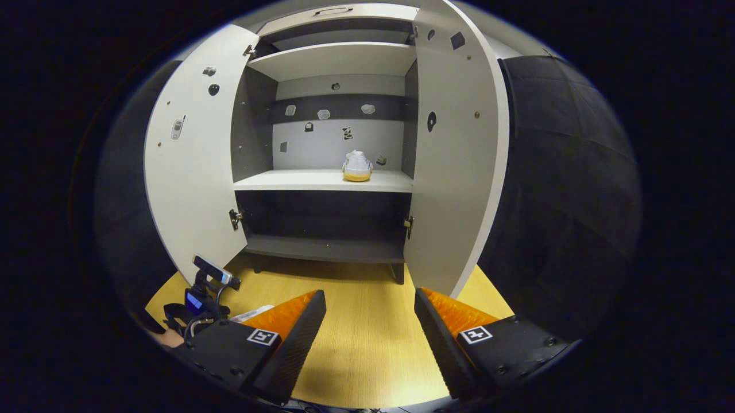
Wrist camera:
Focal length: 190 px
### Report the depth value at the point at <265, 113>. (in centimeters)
47.8

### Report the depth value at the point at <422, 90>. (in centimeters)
28.1

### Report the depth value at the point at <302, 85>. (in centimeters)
49.8

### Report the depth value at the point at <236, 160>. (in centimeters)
39.0

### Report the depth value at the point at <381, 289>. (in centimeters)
48.5

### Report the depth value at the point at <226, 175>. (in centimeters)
34.8

